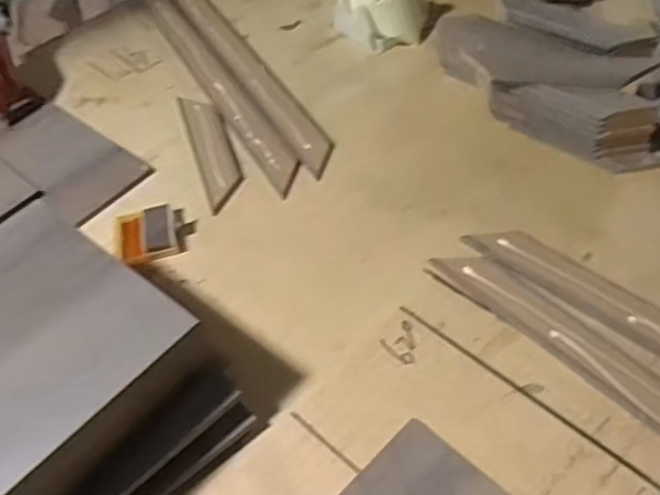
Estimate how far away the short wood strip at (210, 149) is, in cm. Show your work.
Edge pixels: (179, 97), (217, 214)
True size ≈ 15.4 cm
Size in the image = √((217 − 179)² + (214 − 97)²) = 123 px
Focal length ≈ 630 px
Depth = focal length × true size / size in the image = 630 × 15.4 / 123 = 78.9 cm
